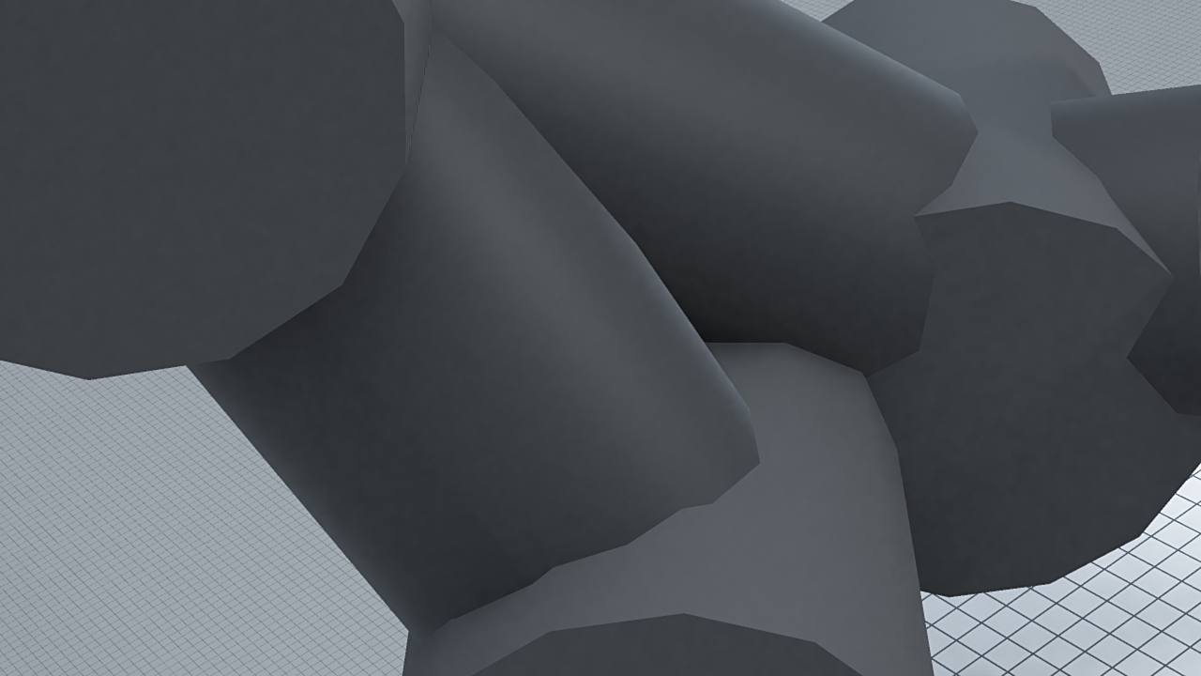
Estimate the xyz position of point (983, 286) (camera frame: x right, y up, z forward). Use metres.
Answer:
(0.081, 0.011, 0.461)

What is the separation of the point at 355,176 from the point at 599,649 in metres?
0.098

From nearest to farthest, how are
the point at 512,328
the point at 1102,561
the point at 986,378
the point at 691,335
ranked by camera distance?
the point at 512,328 → the point at 691,335 → the point at 986,378 → the point at 1102,561

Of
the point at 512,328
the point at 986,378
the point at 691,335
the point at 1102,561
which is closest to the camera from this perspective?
the point at 512,328

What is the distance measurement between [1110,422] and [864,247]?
7.7 centimetres

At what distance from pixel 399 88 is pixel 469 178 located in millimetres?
46

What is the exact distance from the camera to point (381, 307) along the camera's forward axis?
361mm

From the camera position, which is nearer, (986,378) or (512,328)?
(512,328)

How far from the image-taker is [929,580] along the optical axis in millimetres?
503

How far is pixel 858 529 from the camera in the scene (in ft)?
1.365

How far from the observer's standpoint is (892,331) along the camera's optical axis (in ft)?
1.516

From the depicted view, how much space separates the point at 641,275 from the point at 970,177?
0.096 metres

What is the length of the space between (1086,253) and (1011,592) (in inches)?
7.09

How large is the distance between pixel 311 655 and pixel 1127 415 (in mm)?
1304

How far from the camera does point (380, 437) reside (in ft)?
1.223

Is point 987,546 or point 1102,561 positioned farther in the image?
point 1102,561

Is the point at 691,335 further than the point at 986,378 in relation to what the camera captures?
No

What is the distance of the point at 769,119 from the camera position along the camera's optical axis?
42.0 cm

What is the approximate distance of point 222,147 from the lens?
0.324 meters

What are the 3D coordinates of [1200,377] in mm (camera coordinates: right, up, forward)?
(128, -9, 467)

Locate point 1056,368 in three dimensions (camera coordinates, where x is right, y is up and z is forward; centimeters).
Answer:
(9.8, -0.7, 47.2)

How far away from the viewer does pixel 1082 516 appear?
49.3cm

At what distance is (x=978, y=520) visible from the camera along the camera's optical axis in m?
0.494
